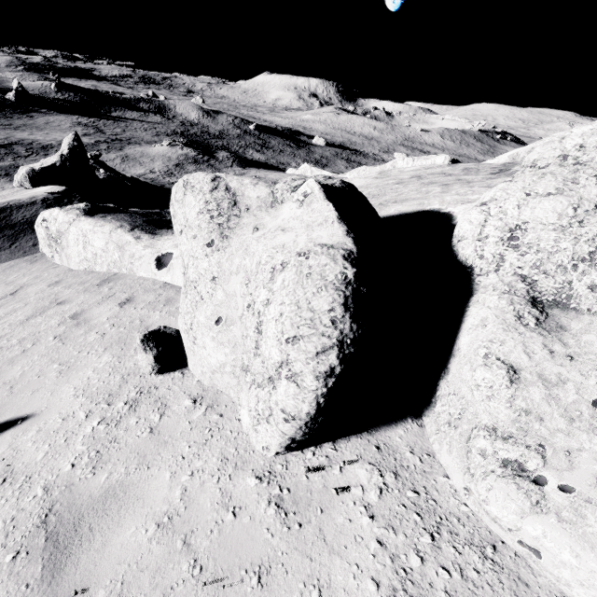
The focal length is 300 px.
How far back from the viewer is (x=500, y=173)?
194 inches

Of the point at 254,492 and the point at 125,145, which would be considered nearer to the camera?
the point at 254,492

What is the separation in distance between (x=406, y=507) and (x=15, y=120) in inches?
3502

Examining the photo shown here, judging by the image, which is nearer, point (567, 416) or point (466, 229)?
point (567, 416)

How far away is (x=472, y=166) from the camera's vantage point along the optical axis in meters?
6.35

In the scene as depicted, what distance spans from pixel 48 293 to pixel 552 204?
11.0m

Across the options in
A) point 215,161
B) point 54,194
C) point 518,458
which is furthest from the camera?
point 215,161

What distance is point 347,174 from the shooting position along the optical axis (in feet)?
110

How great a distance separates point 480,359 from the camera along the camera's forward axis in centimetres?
227

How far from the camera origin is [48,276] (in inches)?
398

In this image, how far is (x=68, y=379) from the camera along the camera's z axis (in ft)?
14.6

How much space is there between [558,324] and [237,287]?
8.89 ft

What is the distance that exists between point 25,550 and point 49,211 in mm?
12353

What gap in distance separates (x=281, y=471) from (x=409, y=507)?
100cm

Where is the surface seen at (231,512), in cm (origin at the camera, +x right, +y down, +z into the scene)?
(-51, 163, 228)

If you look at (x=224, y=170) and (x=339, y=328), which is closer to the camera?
(x=339, y=328)

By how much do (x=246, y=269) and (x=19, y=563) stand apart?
112 inches

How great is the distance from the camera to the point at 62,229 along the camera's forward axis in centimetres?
1063

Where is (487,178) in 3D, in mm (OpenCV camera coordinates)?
(3082, -1956, 4871)

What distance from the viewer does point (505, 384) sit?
207 cm

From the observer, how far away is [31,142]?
1635 inches

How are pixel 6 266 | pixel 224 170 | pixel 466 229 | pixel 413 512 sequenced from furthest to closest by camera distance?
pixel 224 170 → pixel 6 266 → pixel 466 229 → pixel 413 512

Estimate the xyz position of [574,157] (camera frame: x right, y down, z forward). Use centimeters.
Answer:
(251, -129, 272)
